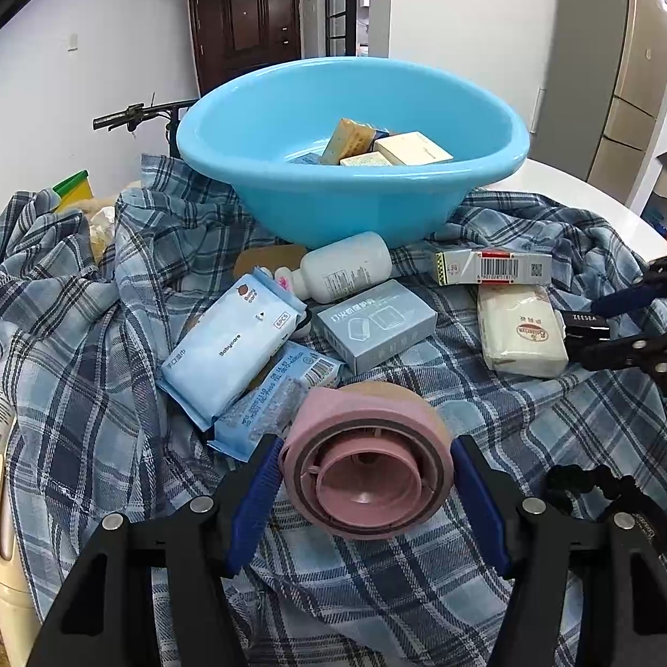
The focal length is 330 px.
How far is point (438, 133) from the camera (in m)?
0.307
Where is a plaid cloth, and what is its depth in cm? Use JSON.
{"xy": [395, 581], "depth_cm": 13.5}
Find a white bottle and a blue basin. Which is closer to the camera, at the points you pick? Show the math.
White bottle: pixel (347, 267), depth: about 21.6 cm
Blue basin: pixel (347, 150), depth: about 26.4 cm
Comparison: 21.6 < 26.4
Closer to the camera: white bottle
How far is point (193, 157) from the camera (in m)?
0.163
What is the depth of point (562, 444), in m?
0.177
